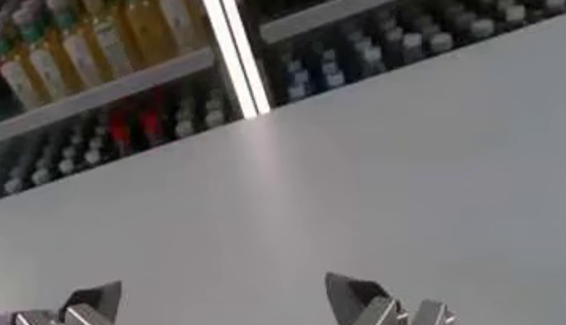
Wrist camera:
[INFO] lens-to-surface at (83, 0) distance: 98.4 centimeters
[INFO] depth to the surface at (433, 61): 53.3 centimeters
[INFO] relative depth the surface at (140, 21) wrt the surface at (118, 232): 57.6 centimeters
[INFO] the surface at (15, 86) z distance from camera: 102.9 centimeters
[INFO] camera range gap the surface at (338, 32) over the surface at (495, 168): 89.0 centimeters
